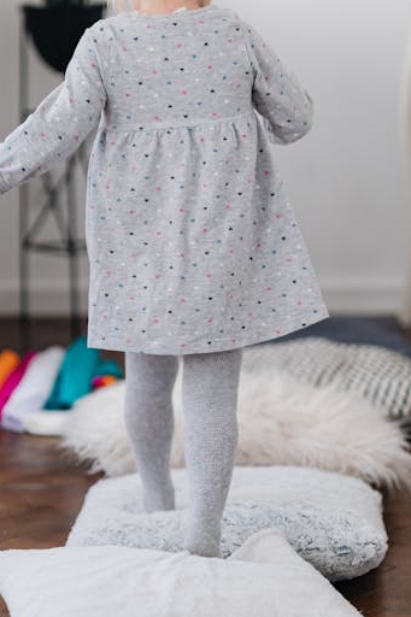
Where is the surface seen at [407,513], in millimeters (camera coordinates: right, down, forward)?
(260, 264, 2016)

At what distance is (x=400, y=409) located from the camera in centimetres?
230

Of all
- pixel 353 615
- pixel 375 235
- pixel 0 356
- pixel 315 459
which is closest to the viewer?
pixel 353 615

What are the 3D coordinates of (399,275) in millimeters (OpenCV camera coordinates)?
(405, -69, 3282)

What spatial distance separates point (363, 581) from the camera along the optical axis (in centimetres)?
177

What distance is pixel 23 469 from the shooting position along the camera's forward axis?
7.21 feet

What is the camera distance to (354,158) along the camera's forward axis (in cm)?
322

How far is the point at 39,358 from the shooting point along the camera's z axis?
2696mm

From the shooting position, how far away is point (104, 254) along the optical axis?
1678 millimetres

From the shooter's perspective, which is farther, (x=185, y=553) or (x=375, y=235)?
(x=375, y=235)

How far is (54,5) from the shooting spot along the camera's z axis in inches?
112

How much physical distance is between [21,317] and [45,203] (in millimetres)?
238

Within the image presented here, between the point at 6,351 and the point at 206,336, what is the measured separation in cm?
123

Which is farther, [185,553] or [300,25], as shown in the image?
[300,25]

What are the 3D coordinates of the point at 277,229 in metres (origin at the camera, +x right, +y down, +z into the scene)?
(0.08, -0.09, 1.69)

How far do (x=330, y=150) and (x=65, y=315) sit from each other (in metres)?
0.64

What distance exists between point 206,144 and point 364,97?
1.61m

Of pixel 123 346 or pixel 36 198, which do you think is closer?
pixel 123 346

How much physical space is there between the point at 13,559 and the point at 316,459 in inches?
22.4

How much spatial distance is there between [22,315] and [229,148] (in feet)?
5.16

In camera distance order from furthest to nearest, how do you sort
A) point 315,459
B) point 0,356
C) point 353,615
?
point 0,356 > point 315,459 > point 353,615

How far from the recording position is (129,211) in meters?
1.66

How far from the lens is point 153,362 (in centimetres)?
176
